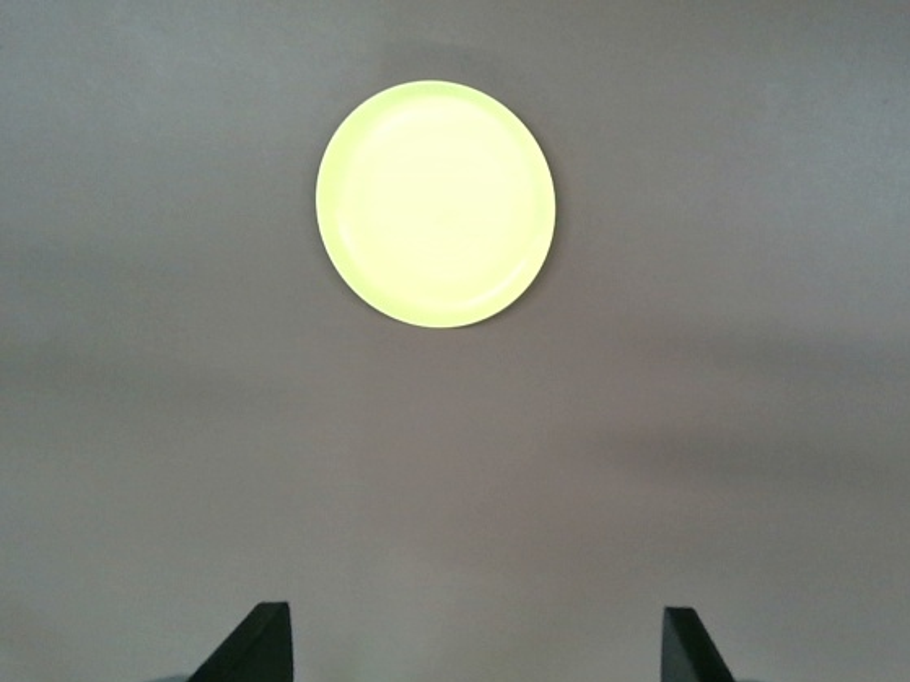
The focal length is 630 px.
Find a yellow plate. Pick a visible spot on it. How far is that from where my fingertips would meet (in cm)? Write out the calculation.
Where the fingertips would meet: at (483, 622), depth ~ 16.4 cm
Yellow plate: at (435, 204), depth ~ 49.9 cm
Forward = object depth - fingertip depth = 49.9 - 16.4 = 33.5 cm
Right of the fingertips ~ -6.0 cm
Down from the fingertips ~ -21.0 cm
Distance = sqrt(forward**2 + right**2 + down**2) = sqrt(33.5**2 + (-6.0)**2 + (-21.0)**2) = 40.0 cm
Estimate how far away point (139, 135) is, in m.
0.485
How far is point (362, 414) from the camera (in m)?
0.561
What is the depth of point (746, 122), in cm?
48.5
